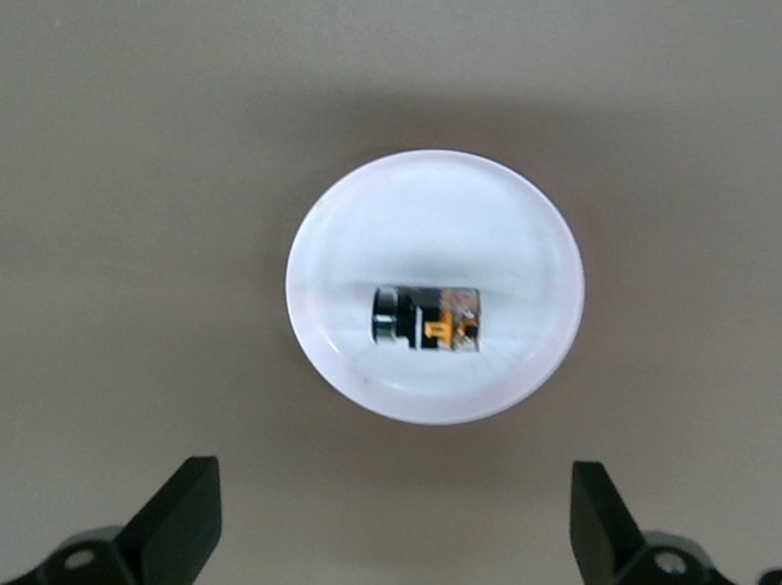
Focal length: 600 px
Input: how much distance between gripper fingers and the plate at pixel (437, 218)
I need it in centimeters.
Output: Approximately 22.6 cm
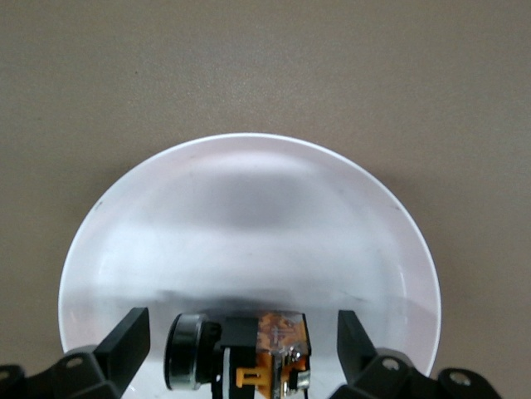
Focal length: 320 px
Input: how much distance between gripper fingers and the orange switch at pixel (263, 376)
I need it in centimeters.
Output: Approximately 3.5 cm
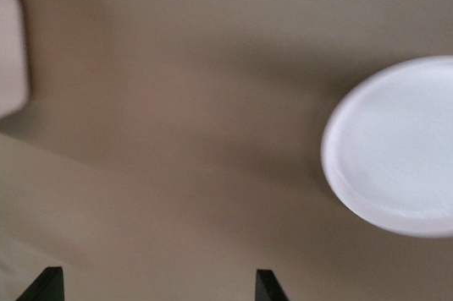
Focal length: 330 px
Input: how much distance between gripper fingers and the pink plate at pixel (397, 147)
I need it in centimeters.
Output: Approximately 30.0 cm
